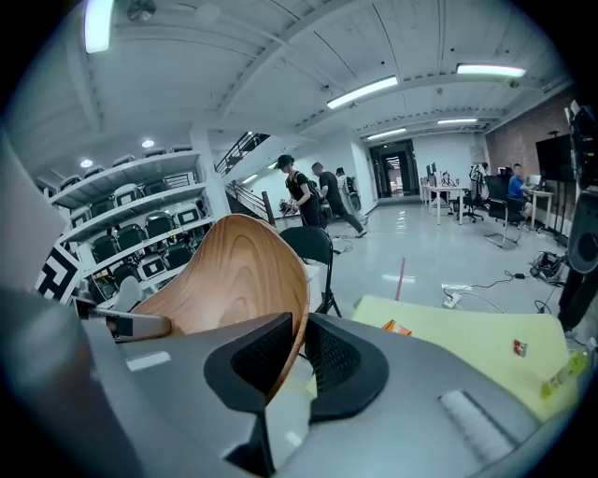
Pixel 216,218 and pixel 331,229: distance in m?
Around 2.87 metres.
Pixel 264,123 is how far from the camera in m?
Around 2.47 metres.
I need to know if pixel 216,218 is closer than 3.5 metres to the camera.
Yes.
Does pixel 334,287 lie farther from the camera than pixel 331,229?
No.
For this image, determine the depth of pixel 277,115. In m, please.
Around 2.39 metres.
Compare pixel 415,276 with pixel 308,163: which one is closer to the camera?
Pixel 415,276.
